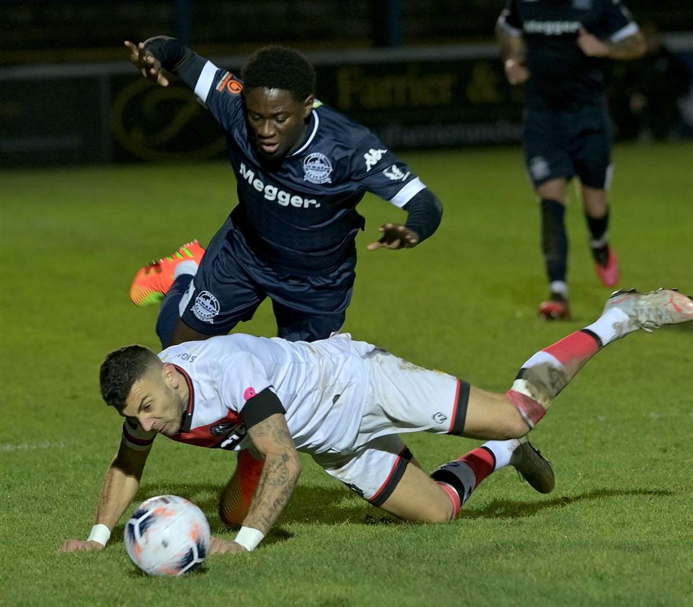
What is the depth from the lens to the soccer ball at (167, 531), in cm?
882.8
